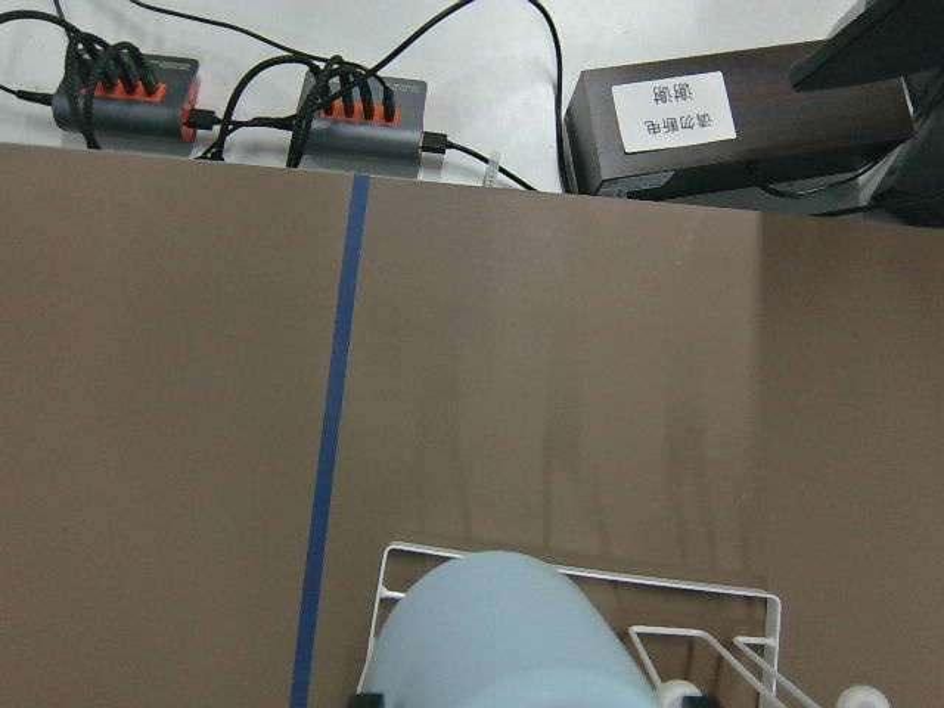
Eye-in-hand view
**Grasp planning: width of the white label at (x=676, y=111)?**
Around 2.0 in, I'd say.

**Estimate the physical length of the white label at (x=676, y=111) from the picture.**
Around 3.1 in long.

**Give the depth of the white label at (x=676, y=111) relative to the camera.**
Close to 18.6 in.

